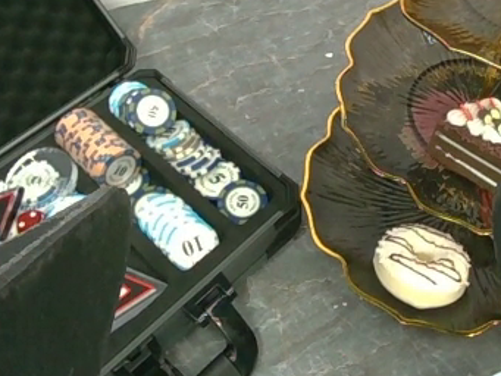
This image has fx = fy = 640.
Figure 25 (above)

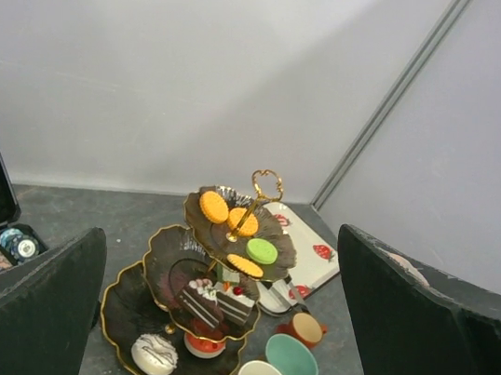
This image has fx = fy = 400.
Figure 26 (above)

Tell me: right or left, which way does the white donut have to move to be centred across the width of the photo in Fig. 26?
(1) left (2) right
2
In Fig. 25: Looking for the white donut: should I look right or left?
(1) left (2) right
2
